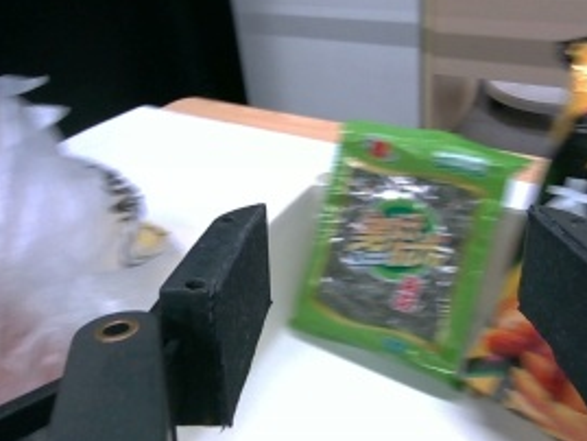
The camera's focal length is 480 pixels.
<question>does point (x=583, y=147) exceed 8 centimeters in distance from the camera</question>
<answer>Yep</answer>
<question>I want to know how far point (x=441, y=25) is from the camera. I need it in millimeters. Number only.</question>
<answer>1356</answer>
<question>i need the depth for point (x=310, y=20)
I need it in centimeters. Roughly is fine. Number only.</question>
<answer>156</answer>
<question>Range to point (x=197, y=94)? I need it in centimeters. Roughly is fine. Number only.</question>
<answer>165</answer>
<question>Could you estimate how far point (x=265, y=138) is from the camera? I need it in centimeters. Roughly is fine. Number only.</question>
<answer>56</answer>
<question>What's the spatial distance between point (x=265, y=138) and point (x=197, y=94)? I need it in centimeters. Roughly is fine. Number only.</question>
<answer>118</answer>
